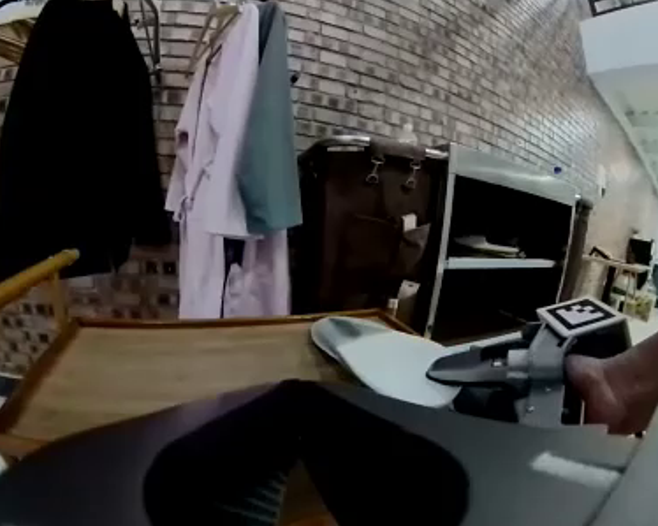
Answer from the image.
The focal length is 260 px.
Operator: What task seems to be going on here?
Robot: Handling a pale, flat, rounded item, perhaps a slipper
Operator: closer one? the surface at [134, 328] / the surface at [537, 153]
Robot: the surface at [134, 328]
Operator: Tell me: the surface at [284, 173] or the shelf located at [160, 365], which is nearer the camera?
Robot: the shelf located at [160, 365]
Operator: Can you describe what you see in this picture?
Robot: A hand-held gripper with a black-and-white marker is next to a pale rounded item at the edge of a wooden tray-like surface, with hanging clothes, a dark brown bag-like hamper and a metal-framed shelf unit against a brick wall behind.
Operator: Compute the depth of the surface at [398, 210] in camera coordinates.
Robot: approx. 65 cm
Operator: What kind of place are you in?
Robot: You are in an indoor space with a brick-patterned wall and clothes hanging along it.
